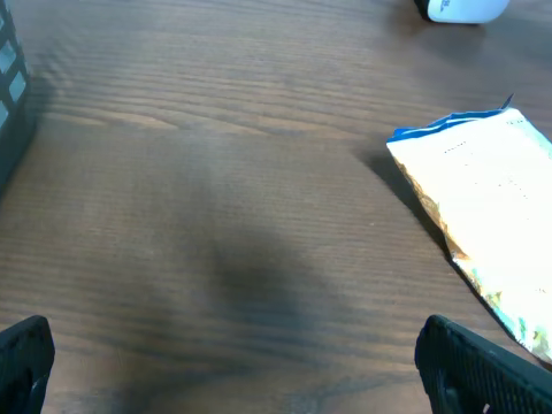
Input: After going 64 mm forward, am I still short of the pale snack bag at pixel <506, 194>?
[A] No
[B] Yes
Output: B
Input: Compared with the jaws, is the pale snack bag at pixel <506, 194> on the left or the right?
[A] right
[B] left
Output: A
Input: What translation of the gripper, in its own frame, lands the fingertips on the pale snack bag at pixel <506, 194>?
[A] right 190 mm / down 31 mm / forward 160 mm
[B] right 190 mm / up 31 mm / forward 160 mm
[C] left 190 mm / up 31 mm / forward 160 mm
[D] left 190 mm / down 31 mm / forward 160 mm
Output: A
